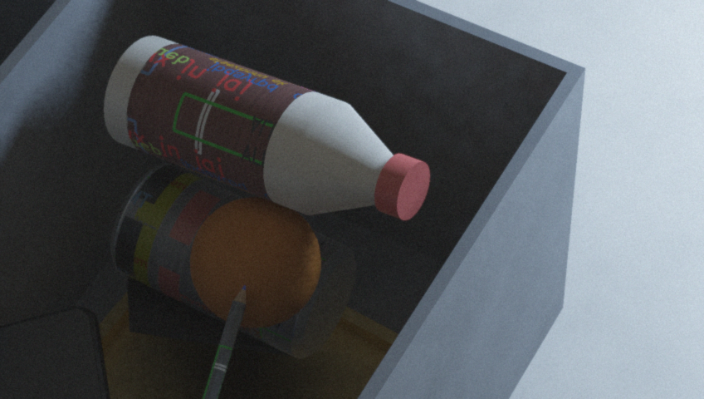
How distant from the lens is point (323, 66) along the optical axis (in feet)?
3.59

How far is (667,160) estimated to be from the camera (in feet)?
4.02

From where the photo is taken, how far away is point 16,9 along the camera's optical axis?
1.30 meters

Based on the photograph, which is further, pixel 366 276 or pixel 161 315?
pixel 366 276

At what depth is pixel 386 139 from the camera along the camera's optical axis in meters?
1.12

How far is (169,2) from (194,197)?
0.12 meters

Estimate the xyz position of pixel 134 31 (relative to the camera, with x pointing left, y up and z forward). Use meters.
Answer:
(0.121, 0.093, 1.105)

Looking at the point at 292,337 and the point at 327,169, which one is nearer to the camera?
the point at 327,169

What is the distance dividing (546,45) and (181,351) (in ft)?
1.05

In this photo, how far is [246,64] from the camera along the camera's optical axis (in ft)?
3.72

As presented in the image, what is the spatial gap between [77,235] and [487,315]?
26.6cm

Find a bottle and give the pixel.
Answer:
(256, 132)

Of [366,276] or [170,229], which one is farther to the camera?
[366,276]

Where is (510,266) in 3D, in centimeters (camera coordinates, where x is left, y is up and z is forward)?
(-8.1, -3.4, 101.2)

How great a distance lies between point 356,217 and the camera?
3.929 ft

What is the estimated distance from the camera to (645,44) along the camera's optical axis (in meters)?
1.28

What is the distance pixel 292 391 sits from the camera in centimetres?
113.3

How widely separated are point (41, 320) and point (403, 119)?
23.4cm
